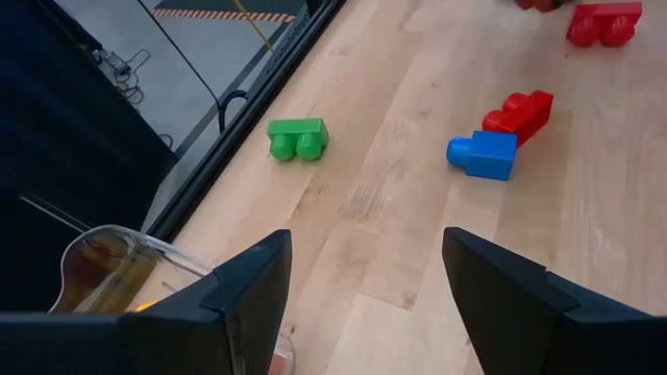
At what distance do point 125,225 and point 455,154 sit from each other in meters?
1.494

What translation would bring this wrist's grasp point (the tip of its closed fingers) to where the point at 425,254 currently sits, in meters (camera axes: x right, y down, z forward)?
(0.068, 0.037, 0.187)

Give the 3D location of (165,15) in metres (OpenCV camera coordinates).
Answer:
(-1.482, -1.526, 2.898)

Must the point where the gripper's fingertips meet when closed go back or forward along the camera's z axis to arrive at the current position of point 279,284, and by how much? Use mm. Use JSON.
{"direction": "back", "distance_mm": 19}

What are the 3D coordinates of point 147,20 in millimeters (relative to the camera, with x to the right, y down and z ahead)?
(-1649, -1493, 2920)

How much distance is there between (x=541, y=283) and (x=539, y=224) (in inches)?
10.21

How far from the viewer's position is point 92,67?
1293 mm

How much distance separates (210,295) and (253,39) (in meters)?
2.584

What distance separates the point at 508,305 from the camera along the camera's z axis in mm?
73

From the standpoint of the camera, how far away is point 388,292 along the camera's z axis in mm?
285

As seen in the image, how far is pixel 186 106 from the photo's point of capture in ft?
6.730

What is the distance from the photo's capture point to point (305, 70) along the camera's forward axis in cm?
48.7

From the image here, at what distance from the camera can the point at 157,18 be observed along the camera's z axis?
2.903 m

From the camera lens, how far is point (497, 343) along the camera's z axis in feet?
0.253

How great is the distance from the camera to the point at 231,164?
1.349 feet

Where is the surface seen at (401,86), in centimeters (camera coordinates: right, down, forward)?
(8.3, -13.1, 42.6)

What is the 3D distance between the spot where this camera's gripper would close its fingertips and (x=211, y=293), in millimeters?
55

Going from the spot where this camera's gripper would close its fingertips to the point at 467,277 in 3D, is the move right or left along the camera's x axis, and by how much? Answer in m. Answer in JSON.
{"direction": "right", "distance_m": 0.025}

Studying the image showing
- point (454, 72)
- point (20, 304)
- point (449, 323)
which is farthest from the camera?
point (20, 304)

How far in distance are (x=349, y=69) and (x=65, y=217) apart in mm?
1205

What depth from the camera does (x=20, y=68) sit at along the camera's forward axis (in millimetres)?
1064

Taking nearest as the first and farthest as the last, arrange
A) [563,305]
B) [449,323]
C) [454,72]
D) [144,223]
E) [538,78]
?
[563,305] < [449,323] < [538,78] < [454,72] < [144,223]

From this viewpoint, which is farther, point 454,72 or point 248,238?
point 454,72

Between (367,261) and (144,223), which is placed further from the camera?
(144,223)

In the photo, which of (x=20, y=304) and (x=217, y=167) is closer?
(x=217, y=167)

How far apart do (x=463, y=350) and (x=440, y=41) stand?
391 millimetres

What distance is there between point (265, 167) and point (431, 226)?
0.659 ft
